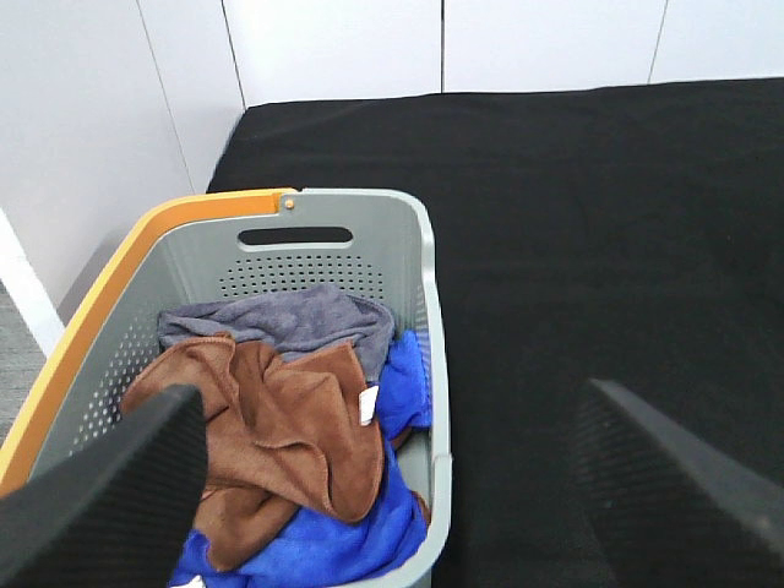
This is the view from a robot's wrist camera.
<question>Determine the vertical component, in the gripper camera image, of the towel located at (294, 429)'s offset from the gripper's pointing line. (in inches)</question>
<answer>8.5 in down</answer>
<question>need to line up on the blue cloth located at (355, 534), how much each way
(in inches)</question>
<answer>0.8 in to the left, then 10.3 in down</answer>
<question>Side offset from my fingertips to the towel? (in inches)</question>
<answer>2.8 in to the left</answer>
